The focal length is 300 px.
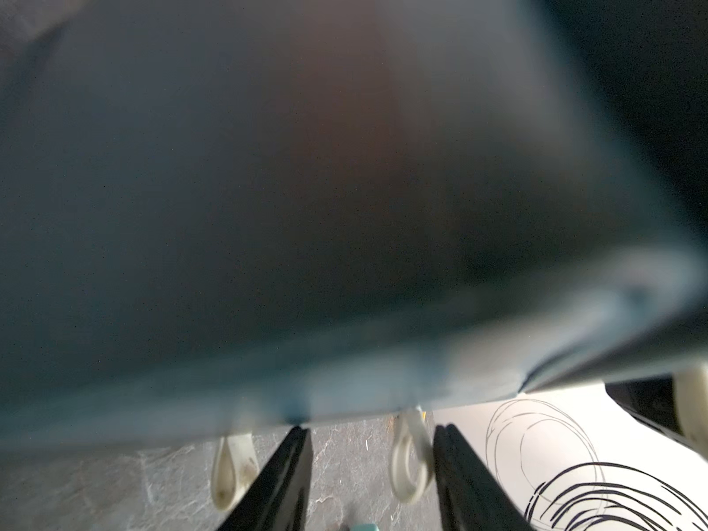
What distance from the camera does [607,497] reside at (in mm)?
480

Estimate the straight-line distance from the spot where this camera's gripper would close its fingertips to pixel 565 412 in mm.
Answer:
640

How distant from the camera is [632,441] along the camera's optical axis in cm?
49.0

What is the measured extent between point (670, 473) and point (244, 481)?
0.71 metres

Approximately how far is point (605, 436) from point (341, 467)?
54.8 cm

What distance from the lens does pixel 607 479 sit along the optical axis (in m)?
0.49

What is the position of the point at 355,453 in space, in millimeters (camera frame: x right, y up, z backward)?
(2, -166, -278)

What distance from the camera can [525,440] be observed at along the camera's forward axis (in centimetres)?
55.7

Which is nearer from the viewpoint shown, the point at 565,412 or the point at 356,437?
the point at 356,437

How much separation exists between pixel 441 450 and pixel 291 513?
0.137ft

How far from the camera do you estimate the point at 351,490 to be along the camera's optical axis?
25.5 cm

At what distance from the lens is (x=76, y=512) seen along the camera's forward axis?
0.341ft

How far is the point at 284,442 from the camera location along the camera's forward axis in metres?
0.08

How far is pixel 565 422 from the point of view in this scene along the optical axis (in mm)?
540

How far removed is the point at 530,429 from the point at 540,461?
0.05m

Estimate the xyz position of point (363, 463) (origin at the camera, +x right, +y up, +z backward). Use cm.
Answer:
(1.0, -18.0, -28.6)

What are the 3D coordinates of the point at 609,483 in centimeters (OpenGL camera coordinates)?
(44.6, -35.5, -48.5)

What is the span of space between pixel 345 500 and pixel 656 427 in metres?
0.22

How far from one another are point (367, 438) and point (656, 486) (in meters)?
0.54

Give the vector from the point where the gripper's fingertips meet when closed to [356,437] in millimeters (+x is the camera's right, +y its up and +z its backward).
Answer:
(-2, -106, -194)

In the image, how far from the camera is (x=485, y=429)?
1.939 feet
